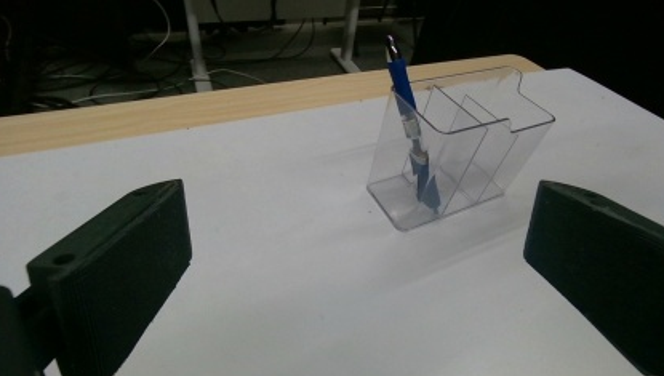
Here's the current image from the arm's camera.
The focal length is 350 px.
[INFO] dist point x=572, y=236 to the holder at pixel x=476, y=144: 17 cm
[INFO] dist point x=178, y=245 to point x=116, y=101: 162 cm
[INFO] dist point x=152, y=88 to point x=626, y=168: 163 cm
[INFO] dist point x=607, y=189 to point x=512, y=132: 19 cm
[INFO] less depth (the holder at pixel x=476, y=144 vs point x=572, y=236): Point x=572, y=236
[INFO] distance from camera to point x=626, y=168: 38 cm
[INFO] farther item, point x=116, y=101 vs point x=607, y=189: Point x=116, y=101
